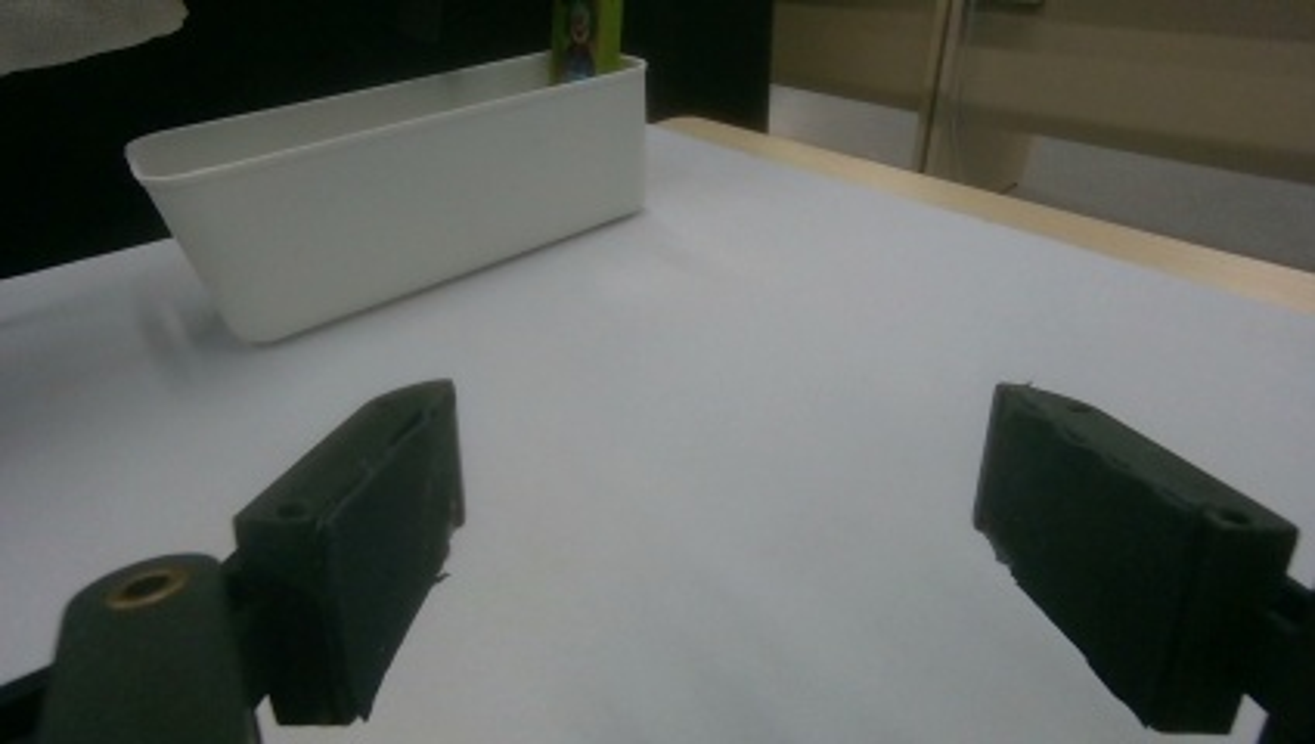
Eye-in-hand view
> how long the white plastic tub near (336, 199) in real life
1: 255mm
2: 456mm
1: 255mm
